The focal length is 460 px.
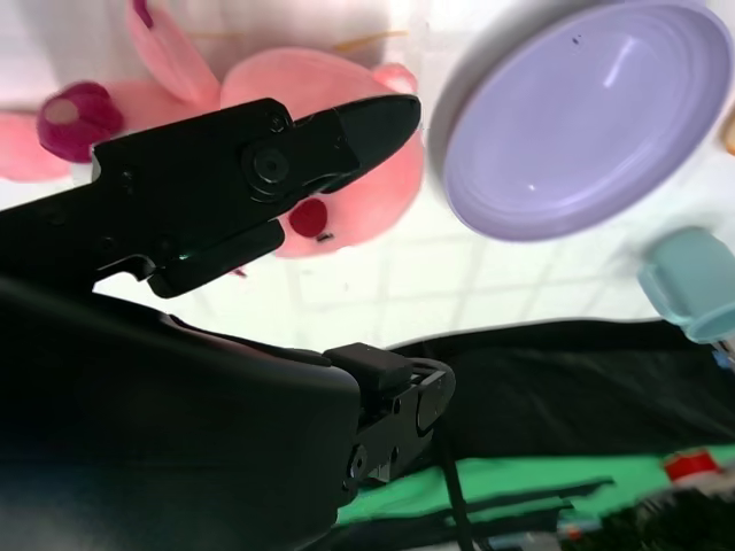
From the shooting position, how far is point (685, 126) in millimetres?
328

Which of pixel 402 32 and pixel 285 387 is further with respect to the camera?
pixel 402 32

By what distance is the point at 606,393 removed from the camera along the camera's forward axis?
88.6 cm

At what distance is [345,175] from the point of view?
96 millimetres

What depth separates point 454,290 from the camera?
0.495 m

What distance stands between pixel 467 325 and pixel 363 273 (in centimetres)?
18.6

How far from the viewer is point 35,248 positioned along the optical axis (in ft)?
0.201

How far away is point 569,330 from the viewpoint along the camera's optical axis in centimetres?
93.0

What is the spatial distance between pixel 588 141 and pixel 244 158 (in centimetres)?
33.1

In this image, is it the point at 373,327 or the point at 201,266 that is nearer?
the point at 201,266

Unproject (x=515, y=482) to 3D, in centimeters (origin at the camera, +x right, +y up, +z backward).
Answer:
(28.0, -39.6, -87.4)

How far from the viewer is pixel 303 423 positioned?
2.99 inches

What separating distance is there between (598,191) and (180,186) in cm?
38.0

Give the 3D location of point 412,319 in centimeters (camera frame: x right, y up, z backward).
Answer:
(4.9, -4.8, -53.3)

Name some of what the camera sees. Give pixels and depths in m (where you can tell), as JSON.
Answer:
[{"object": "doll", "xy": [368, 189]}, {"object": "plate", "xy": [575, 116], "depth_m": 0.321}]

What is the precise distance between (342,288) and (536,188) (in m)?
0.205

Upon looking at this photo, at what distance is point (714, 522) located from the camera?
366.9cm

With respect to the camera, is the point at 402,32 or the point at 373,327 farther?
the point at 373,327
